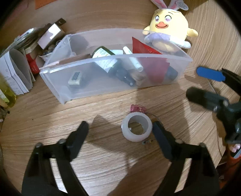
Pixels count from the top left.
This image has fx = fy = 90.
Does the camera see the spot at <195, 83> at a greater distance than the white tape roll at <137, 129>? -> Yes
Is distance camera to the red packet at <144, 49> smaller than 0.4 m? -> Yes
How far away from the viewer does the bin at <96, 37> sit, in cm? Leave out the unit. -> 20.2
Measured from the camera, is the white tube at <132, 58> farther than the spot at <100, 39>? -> No
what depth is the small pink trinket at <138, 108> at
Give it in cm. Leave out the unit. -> 14.3
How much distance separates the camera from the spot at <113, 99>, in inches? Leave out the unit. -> 6.3
